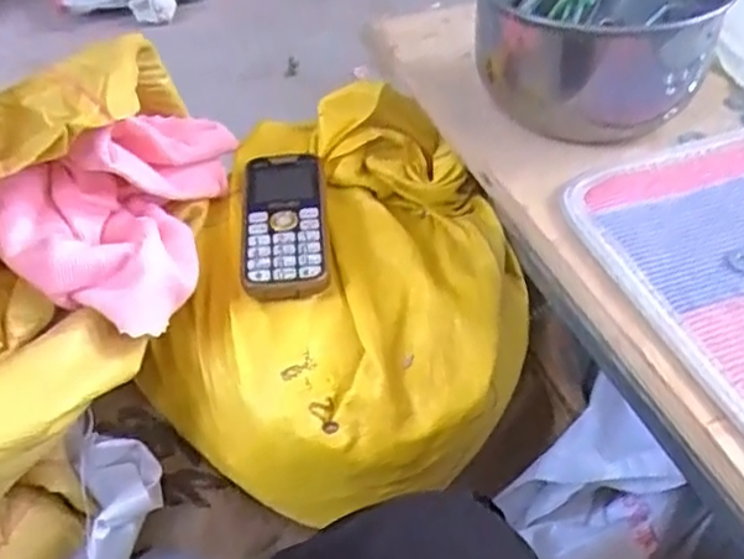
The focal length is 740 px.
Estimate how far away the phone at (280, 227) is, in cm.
52.9
